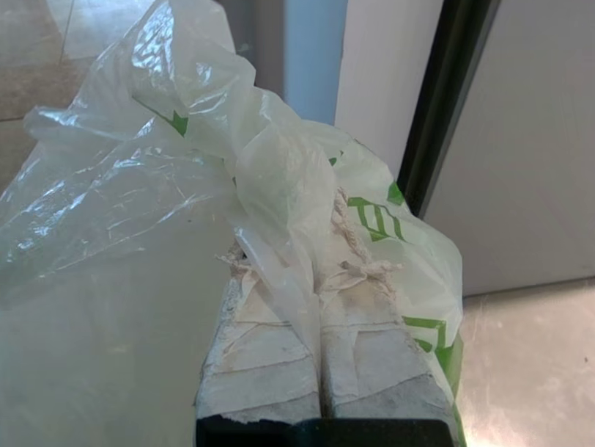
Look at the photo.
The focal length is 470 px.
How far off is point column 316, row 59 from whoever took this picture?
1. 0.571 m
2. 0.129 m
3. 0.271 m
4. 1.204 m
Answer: 1.
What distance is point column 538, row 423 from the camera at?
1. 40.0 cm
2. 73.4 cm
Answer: 2.
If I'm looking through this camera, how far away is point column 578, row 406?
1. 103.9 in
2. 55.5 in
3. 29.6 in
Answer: 3.
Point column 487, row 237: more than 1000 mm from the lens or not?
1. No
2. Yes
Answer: 1.
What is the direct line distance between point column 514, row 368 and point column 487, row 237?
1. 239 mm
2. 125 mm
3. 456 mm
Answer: 1.
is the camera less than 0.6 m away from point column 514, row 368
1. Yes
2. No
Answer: 2.
